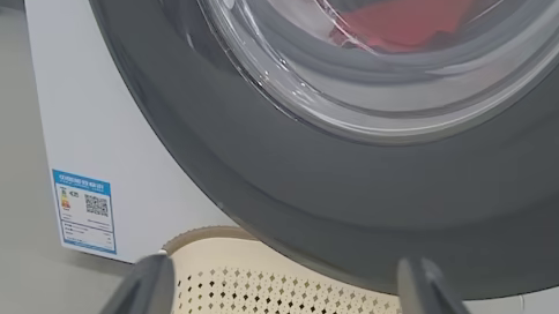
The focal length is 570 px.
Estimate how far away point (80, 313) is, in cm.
64.2
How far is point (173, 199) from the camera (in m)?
0.594
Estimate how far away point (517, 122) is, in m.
0.420
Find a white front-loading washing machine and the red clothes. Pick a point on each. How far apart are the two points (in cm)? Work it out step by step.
White front-loading washing machine: at (76, 98), depth ≈ 54.2 cm
Red clothes: at (405, 19), depth ≈ 49.5 cm
Offset across the image ≈ 31.3 cm
Depth offset = 54.2 - 49.5 = 4.7 cm
Total distance = sqrt(offset across the image^2 + depth offset^2) = sqrt(31.3^2 + 4.7^2) = 31.7 cm
